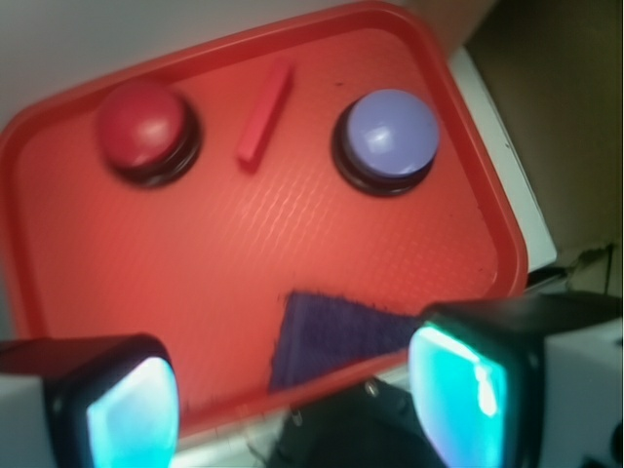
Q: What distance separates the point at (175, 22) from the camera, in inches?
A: Approximately 11.1 in.
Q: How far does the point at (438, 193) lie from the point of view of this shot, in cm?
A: 27.5 cm from the camera.
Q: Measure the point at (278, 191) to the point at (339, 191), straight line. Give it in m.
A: It comes to 0.052 m.
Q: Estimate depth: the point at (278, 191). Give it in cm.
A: Around 27.1 cm.
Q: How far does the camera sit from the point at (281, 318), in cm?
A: About 25.9 cm.
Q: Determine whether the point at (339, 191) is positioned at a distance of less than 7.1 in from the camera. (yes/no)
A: no
